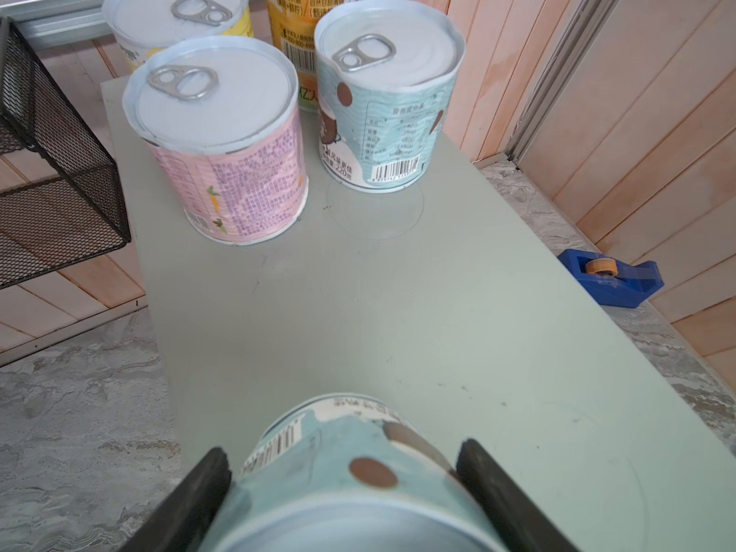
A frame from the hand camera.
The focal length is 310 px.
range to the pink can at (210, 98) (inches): 5.4
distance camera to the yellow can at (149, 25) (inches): 6.3
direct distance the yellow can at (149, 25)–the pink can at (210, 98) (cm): 6.7
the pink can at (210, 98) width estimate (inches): 2.6
